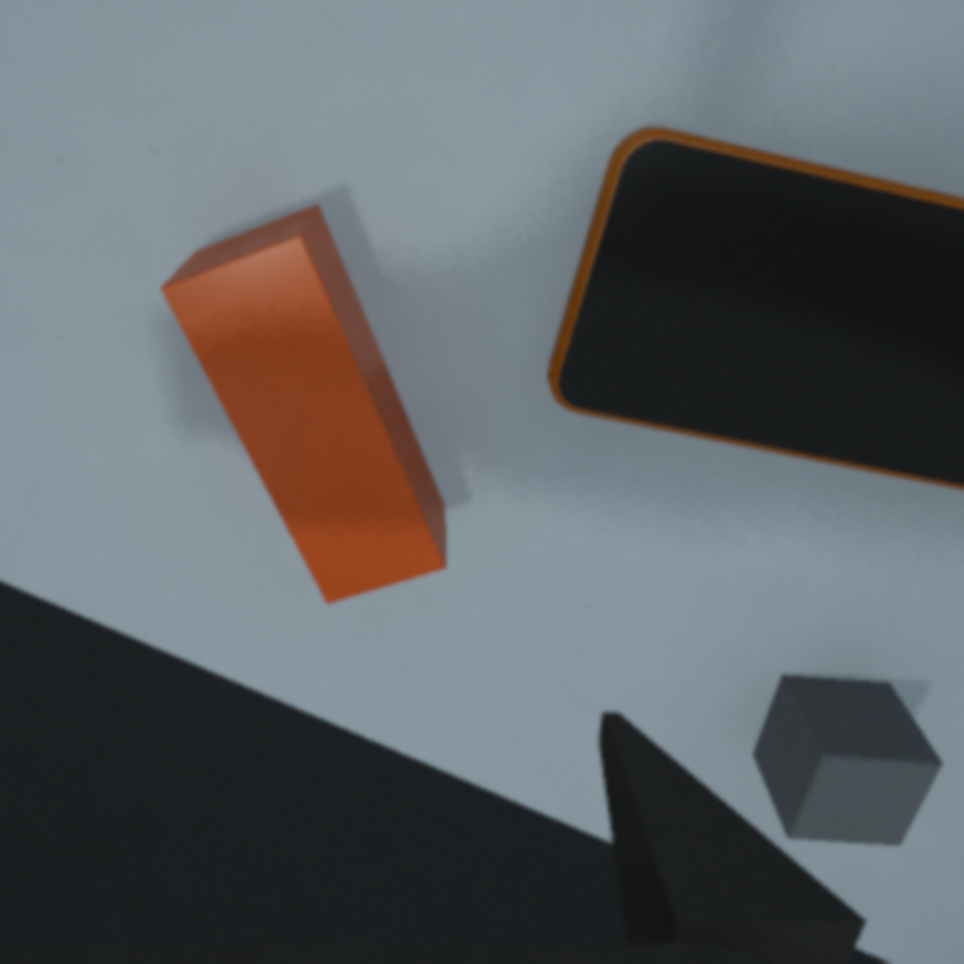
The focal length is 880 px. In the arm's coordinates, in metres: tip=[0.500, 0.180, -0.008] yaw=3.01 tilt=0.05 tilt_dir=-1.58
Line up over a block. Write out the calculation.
Block: pixel (312, 402)
Spot straight below the gripper: (328, 476)
Offset right in the picture ≈ -0.002 m
Offset up in the picture ≈ 0.019 m
Picture right, in the arm's axes = (cos(yaw), sin(yaw)) = (cos(3.01), sin(3.01)) = (-0.991, 0.131)
Picture up, in the arm's axes = (-sin(yaw), cos(yaw)) = (-0.131, -0.991)
Move = offset right * picture right + offset up * picture up = -0.002 * (-0.991, 0.131) + 0.019 * (-0.131, -0.991) = (-0.001, -0.019) m
Goal = tip + move = (0.500, 0.180) + (-0.001, -0.019) = (0.499, 0.161) m
Distance to move = sqrt((-0.001)^2 + (-0.019)^2) = 0.019 m
Lined up before moving (within 0.02 m)? 0.019 < 0.02, so yes
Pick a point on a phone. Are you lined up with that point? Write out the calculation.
Phone: pixel (824, 317)
Spot straight below the gripper: (328, 476)
Offset right in the picture ≈ 0.124 m
Offset up in the picture ≈ 0.032 m
Picture right, in the arm's axes = (cos(yaw), sin(yaw)) = (cos(3.01), sin(3.01)) = (-0.991, 0.131)
Picture up, in the arm's axes = (-sin(yaw), cos(yaw)) = (-0.131, -0.991)
Move = offset right * picture right + offset up * picture up = 0.124 * (-0.991, 0.131) + 0.032 * (-0.131, -0.991) = (-0.127, -0.015) m
Goal = tip + move = (0.500, 0.180) + (-0.127, -0.015) = (0.373, 0.165) m
Distance to move = sqrt((-0.127)^2 + (-0.015)^2) = 0.128 m
Lined up (within 0.02 m)? 0.128 >= 0.02, so no
